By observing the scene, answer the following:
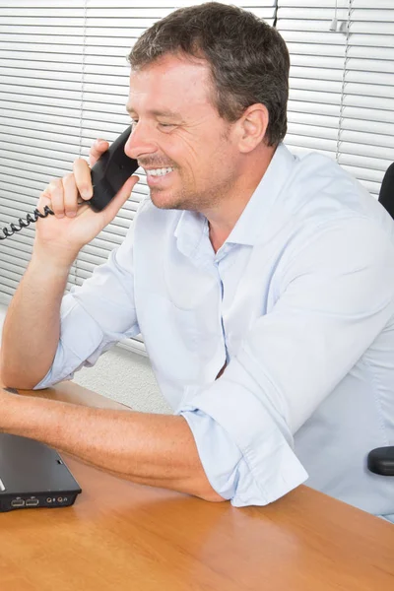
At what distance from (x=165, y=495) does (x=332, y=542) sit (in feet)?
0.76

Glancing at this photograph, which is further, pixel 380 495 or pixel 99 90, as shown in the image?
pixel 99 90

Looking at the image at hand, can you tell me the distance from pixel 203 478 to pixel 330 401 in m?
0.41

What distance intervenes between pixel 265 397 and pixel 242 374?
44 millimetres

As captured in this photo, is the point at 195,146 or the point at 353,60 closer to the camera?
the point at 195,146

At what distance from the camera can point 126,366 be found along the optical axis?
144 inches

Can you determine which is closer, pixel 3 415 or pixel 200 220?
pixel 3 415

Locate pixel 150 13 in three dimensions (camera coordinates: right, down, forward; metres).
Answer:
(-0.20, -1.20, 3.61)

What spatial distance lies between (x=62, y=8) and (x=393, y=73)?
1881 mm

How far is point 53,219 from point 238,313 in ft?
1.44

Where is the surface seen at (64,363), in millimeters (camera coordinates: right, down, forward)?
(-249, 129, 1604)

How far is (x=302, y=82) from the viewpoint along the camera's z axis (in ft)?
10.2

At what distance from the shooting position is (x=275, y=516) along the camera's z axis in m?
1.08

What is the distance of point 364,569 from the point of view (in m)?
0.96

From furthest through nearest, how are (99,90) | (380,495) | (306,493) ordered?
(99,90) > (380,495) > (306,493)

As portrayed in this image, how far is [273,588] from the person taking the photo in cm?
91

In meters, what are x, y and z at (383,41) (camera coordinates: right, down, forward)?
(0.62, -0.84, 2.83)

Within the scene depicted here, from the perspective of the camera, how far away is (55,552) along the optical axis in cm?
93

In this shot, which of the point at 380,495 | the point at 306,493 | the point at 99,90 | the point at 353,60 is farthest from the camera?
the point at 99,90

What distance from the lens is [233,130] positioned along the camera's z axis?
5.11ft

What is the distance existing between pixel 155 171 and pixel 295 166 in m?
0.26

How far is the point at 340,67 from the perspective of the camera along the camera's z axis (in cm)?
297

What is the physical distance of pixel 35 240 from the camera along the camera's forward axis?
167 cm
